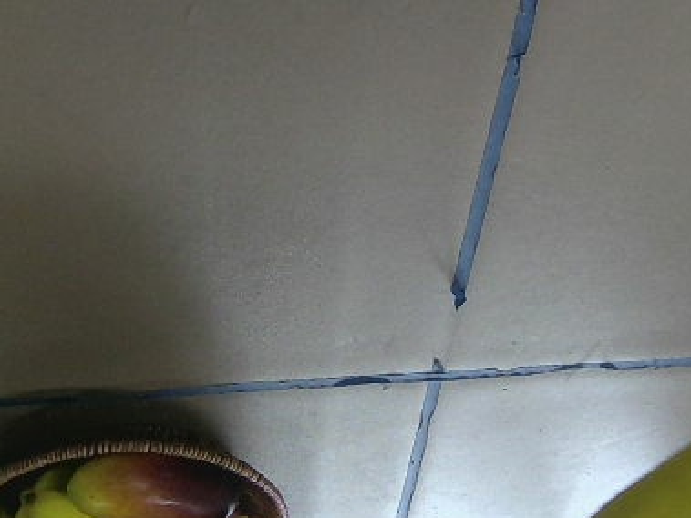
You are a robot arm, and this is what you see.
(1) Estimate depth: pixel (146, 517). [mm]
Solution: 570 millimeters
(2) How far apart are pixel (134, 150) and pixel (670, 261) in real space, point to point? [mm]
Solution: 355 millimeters
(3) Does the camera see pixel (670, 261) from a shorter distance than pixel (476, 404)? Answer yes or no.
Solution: Yes
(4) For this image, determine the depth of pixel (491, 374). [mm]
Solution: 628 millimeters
